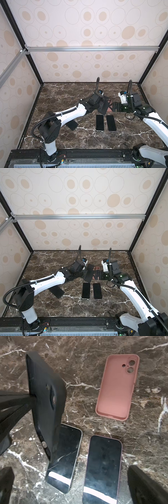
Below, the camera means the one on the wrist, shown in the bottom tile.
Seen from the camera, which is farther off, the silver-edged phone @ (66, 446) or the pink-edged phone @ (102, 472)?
The silver-edged phone
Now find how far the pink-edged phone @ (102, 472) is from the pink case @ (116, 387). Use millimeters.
182 millimeters
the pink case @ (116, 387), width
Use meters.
0.076 meters
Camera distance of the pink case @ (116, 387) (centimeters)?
28.7 centimeters
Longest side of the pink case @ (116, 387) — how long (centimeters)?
15.2 centimeters
